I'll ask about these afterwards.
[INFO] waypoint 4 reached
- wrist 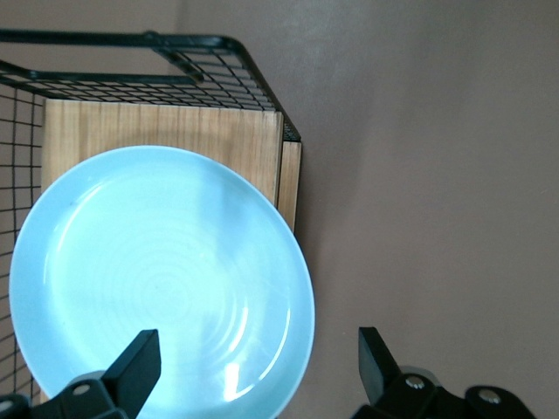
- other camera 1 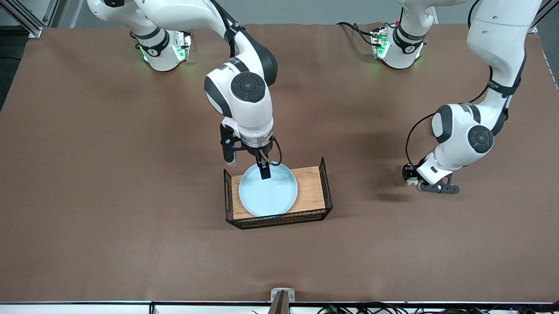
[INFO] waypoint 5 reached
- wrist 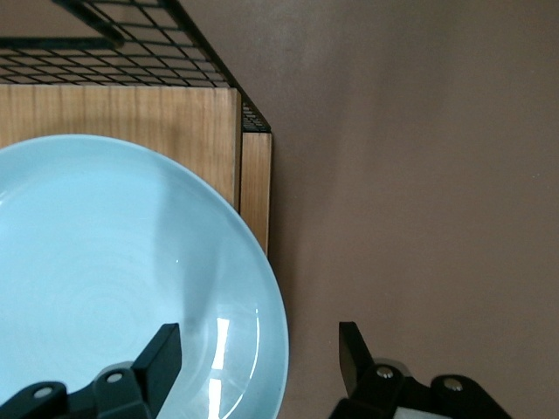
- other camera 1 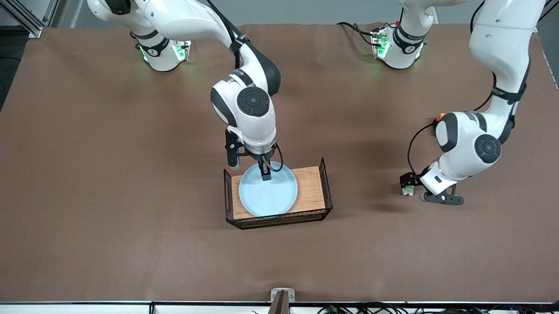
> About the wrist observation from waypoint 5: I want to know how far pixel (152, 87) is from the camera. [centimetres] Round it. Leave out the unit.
15
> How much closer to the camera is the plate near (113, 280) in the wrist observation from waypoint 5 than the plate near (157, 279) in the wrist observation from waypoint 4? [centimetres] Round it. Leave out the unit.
4
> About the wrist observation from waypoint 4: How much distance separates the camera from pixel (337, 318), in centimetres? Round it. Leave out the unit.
36
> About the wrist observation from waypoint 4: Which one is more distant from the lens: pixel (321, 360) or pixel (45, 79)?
pixel (321, 360)
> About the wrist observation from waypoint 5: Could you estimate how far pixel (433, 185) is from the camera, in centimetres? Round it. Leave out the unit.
30
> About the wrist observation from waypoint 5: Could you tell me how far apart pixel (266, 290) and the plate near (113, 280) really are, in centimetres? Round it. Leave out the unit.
8
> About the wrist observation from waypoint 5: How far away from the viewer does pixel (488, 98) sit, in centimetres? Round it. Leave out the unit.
29
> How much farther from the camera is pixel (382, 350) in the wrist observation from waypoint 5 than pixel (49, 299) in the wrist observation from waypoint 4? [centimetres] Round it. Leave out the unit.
12
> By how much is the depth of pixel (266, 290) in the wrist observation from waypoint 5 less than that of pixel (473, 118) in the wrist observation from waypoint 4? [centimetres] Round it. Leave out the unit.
17
